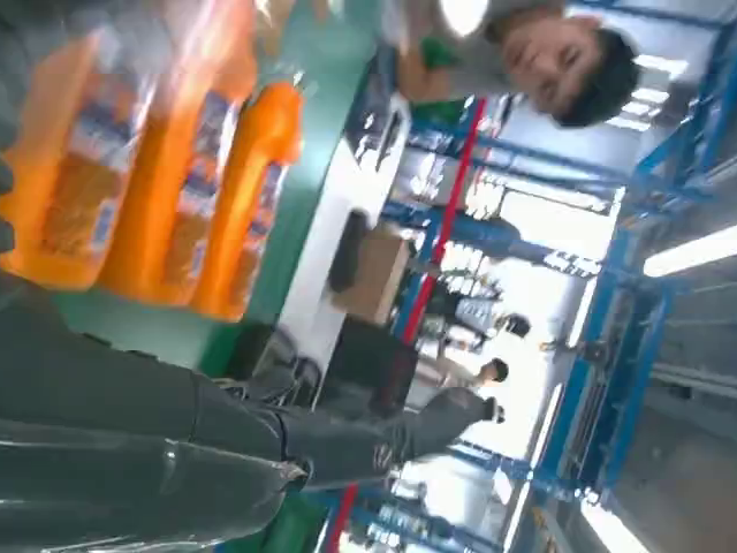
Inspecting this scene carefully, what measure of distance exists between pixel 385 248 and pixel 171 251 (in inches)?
31.64

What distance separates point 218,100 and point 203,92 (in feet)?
0.05

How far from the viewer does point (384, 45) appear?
38.53 inches

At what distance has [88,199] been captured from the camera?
11.41 inches

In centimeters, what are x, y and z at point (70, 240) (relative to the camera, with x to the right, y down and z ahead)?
(-17.4, -2.1, 28.4)

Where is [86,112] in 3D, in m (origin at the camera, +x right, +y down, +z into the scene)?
(-0.162, -0.095, 0.281)

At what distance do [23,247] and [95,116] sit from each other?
0.09 metres

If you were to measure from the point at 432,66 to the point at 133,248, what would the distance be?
36.52 inches

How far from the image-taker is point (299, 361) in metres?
0.92

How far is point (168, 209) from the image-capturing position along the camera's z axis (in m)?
0.39

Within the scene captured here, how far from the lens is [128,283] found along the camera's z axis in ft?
1.25

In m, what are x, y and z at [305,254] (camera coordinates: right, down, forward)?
(-0.111, -0.040, 0.877)

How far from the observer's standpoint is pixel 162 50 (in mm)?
330

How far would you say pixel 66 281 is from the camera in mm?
289

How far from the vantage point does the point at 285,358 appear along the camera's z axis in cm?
82.4

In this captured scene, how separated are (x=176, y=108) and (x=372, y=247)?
785 millimetres

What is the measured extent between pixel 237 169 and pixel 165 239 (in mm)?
145

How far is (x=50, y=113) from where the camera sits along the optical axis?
26.8 centimetres
